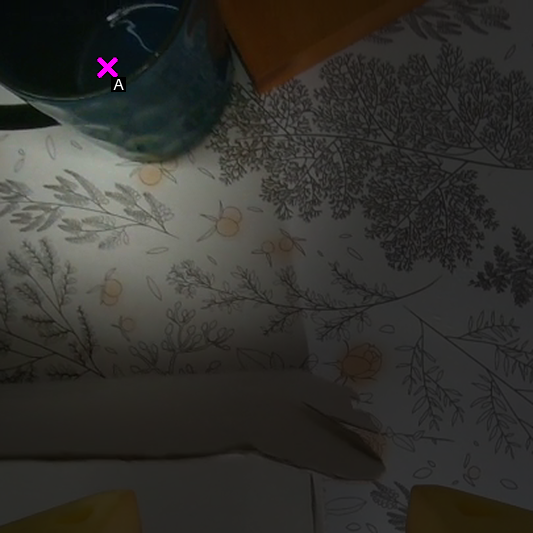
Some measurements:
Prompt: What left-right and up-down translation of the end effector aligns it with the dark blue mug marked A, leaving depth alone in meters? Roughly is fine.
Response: left 0.08 m, then up 0.08 m

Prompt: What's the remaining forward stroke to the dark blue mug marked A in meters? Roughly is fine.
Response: 0.21 m

